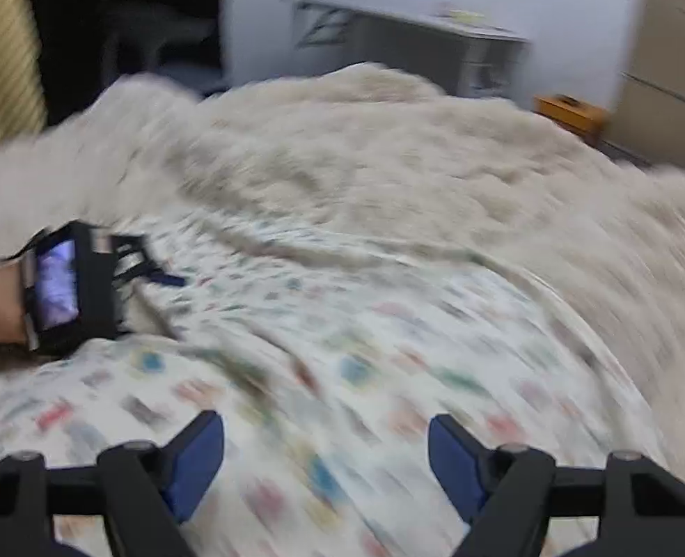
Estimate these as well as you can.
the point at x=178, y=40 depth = 4.7 ft
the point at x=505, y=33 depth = 5.9 ft
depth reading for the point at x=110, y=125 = 2.8 ft
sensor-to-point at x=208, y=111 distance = 2.8 ft
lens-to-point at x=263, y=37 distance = 7.7 ft
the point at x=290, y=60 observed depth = 7.9 ft
